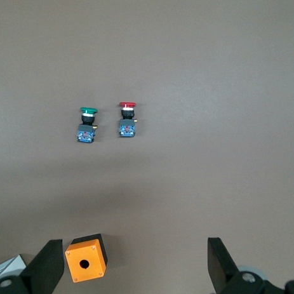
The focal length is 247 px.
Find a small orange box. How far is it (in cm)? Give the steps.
Location: (86, 258)
Edge pixels: (82, 239), (90, 279)
Size in the image = √((90 - 82)² + (279 - 239)²) = 41 px
Physical size ≈ 9.3 cm
Depth = focal length · physical size / size in the image = 247 · 9.3 / 41 = 56.0 cm
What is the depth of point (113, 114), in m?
0.58
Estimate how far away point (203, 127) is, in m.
0.58
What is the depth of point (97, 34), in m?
0.56
